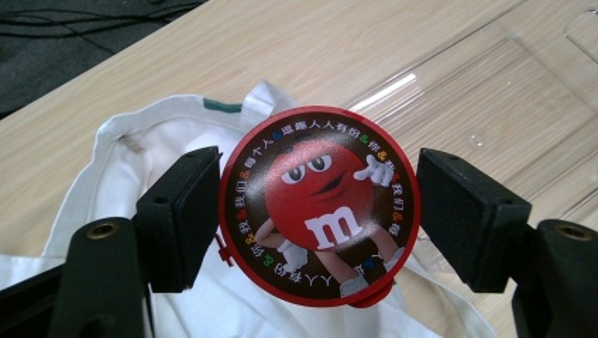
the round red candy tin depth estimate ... 8.9 cm.
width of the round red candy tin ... 5.9 cm.
